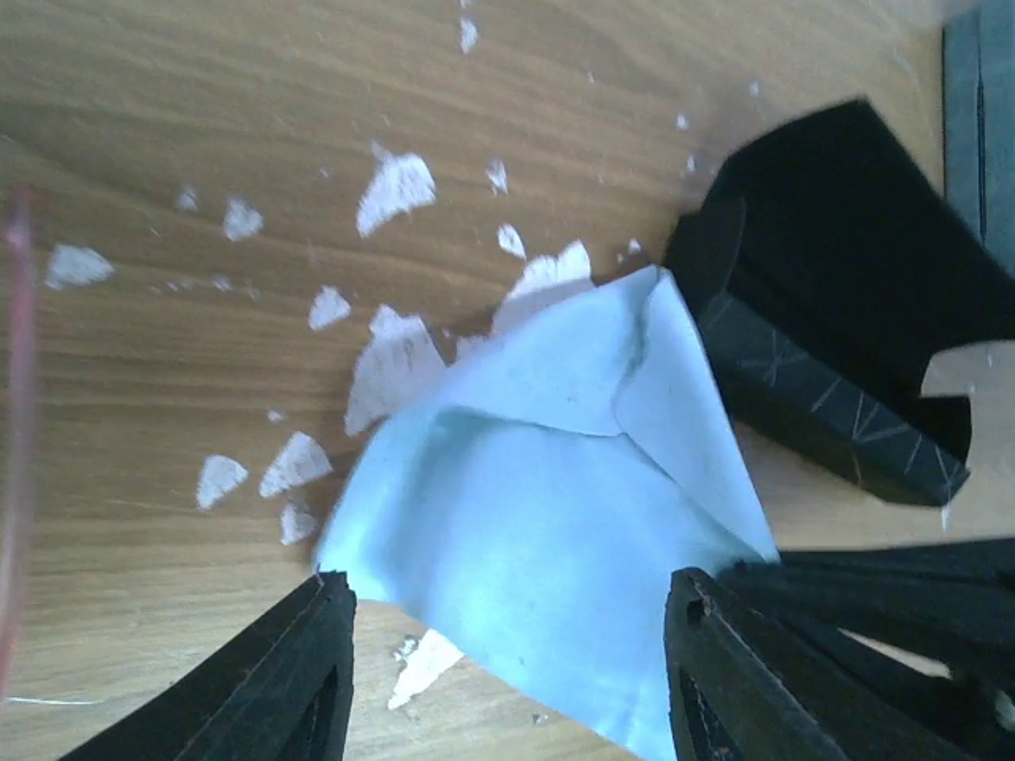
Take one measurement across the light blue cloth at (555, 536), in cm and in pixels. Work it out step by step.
Real span ≈ 11.2 cm
Opposite edges: (485, 667), (682, 301)
Span in pixels = √((682 - 485)² + (667 - 301)²) = 416 px
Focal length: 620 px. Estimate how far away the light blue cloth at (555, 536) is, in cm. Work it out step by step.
Distance from the camera = focal length × real span / span in pixels = 620 × 11.2 / 416 = 16.7 cm
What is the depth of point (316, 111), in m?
0.15
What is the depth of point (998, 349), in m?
0.35
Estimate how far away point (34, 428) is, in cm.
12.1
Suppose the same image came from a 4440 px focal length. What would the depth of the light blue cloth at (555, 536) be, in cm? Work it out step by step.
Distance from the camera = focal length × real span / span in pixels = 4440 × 11.2 / 416 = 119.5 cm
